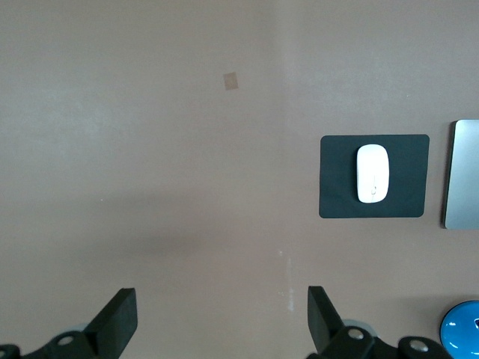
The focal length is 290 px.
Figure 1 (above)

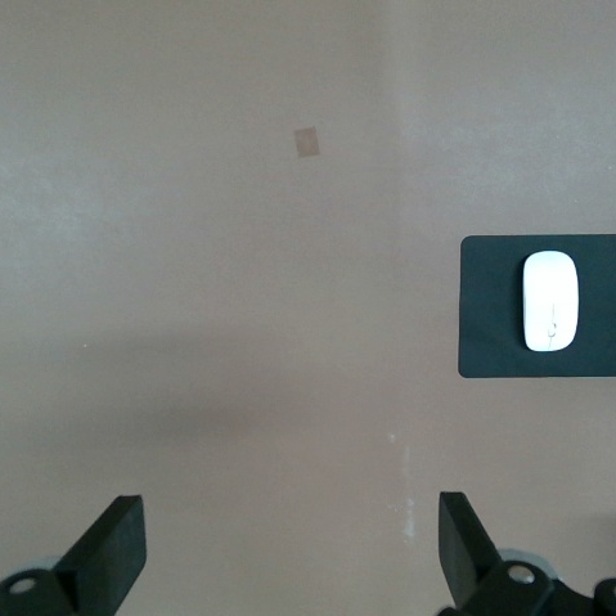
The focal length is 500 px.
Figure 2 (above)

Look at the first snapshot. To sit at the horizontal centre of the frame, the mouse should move left.
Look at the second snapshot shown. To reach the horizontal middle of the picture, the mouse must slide left.
